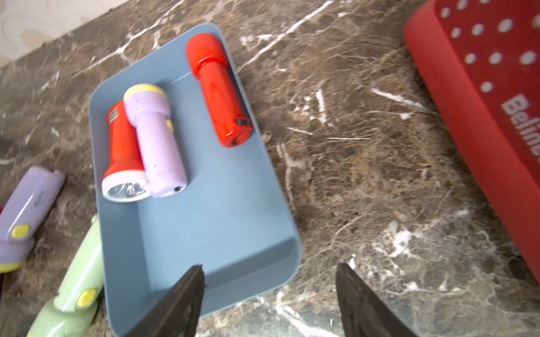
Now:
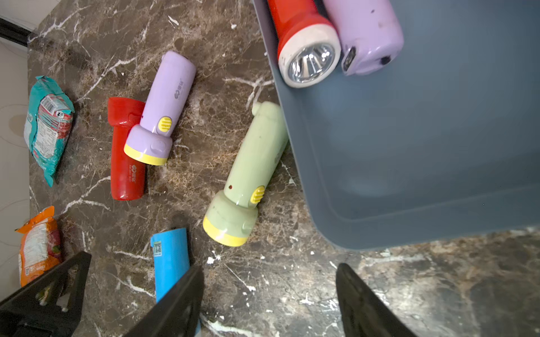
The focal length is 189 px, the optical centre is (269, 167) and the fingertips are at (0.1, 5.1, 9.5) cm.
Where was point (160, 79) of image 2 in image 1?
[20, 190]
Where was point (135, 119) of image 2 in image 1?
out of view
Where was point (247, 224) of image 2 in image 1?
[73, 327]
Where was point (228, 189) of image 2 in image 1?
[56, 296]
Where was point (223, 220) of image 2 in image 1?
[42, 330]
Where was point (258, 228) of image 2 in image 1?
[100, 324]
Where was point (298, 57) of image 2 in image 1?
[115, 187]
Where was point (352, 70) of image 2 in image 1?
[154, 195]
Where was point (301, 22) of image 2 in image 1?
[115, 167]
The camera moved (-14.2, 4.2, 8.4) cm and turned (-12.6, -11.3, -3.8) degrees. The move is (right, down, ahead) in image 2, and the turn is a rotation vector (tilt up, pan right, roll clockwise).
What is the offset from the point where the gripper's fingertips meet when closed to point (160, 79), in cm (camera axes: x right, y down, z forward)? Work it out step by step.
Same point in image 1: (20, 190)
Lens distortion: small
With the camera's turn undone = (20, 190) rotated by (12.6, 11.3, 3.8) degrees = (101, 135)
Parallax in x = 101 - 160 = -59 px
Pixels from centre = 101 - 269 = -168 px
Depth = (focal length · move right - pixels from centre · move ahead) / parallax = (189 · (-14.2) - (-168) · 8.4) / (-59) = (-2683.8 - (-1411.2)) / (-59) = -1272.6 / (-59) = 21.6 cm
Right of the camera ≈ -12.5 cm
Down from the camera ≈ -9.4 cm
From the fingertips = (right, down, depth) - fingertips = (-12.5, -9.4, 21.6) - (0.1, 5.1, 9.5) = (-12.6, -14.5, 12.1) cm
Between the fingers? no
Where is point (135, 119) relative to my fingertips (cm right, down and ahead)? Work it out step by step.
Same point in image 1: out of view, so can't triangulate
Depth by eye ≈ 23.6 cm
Right of the camera ≈ -16.6 cm
Down from the camera ≈ -5.6 cm
From the fingertips = (right, down, depth) - fingertips = (-16.6, -5.6, 23.6) - (0.1, 5.1, 9.5) = (-16.7, -10.7, 14.1) cm
Between the fingers? no
